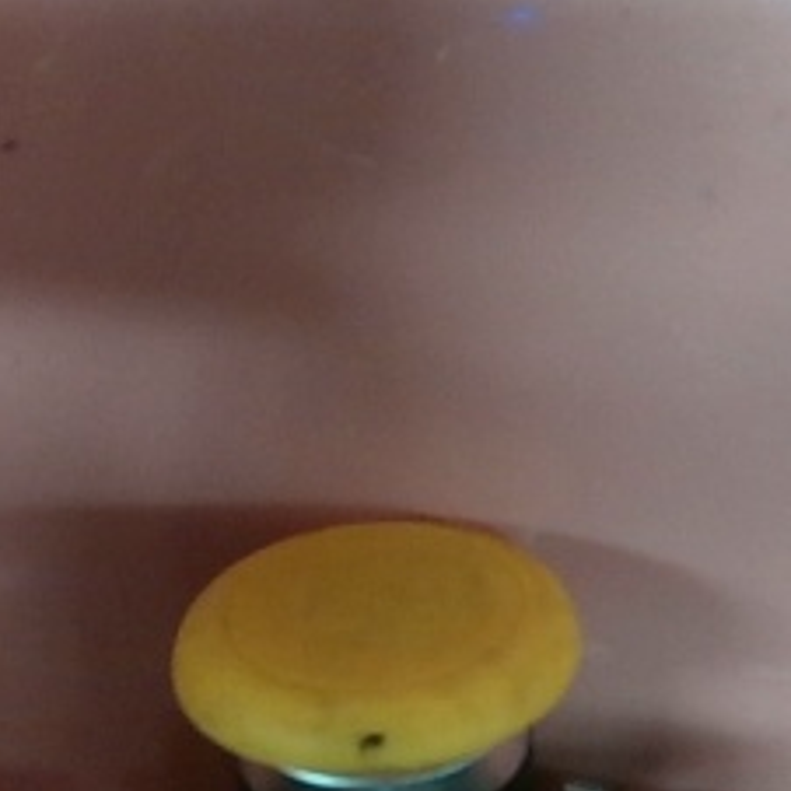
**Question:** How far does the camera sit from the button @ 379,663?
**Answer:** It's roughly 12.5 centimeters from the lens.

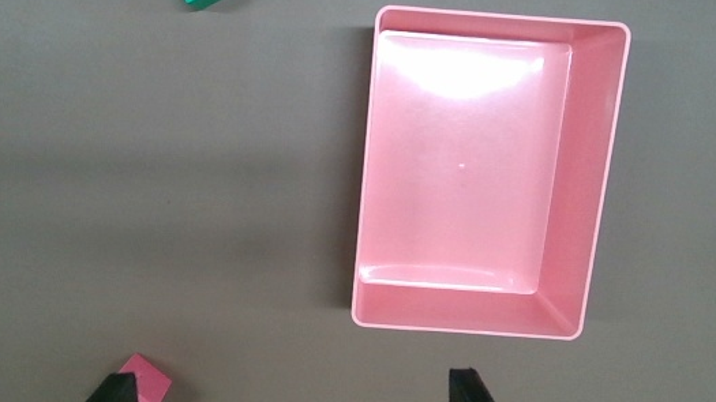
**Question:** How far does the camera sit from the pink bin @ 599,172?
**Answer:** It's roughly 52.1 centimeters from the lens.

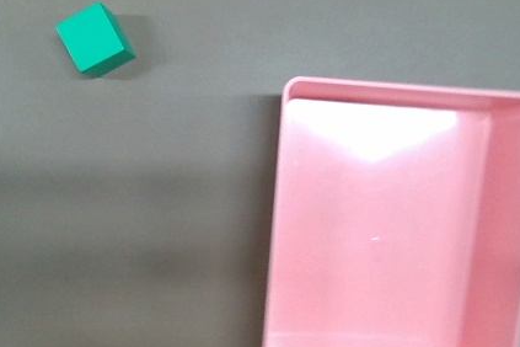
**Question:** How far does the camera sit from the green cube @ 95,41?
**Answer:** It's roughly 44.8 centimeters from the lens.

